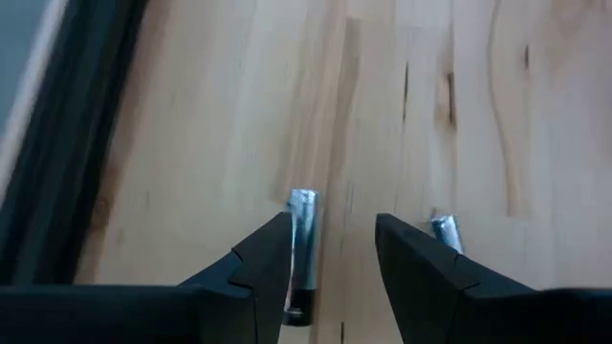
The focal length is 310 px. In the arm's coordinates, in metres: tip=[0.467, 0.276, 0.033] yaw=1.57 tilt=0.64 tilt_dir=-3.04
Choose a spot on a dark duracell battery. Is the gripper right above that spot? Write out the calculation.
Dark duracell battery: pixel (302, 204)
Spot straight below the gripper: (336, 233)
Gap right in the picture ~ -0.014 m
Gap up in the picture ~ 0.011 m
Picture right, in the arm's axes = (cos(yaw), sin(yaw)) = (cos(1.57), sin(1.57)) = (0.001, 1.000)
Picture up, in the arm's axes = (-sin(yaw), cos(yaw)) = (-1.000, 0.001)
Move = gap right * picture right + gap up * picture up = -0.014 * (0.001, 1.000) + 0.011 * (-1.000, 0.001) = (-0.011, -0.014) m
Target = tip + move = (0.467, 0.276) + (-0.011, -0.014) = (0.456, 0.262) m
Distance to move = sqrt((-0.011)**2 + (-0.014)**2) = 0.018 m
Lined up (within 0.02 m)? 0.018 < 0.02, so yes
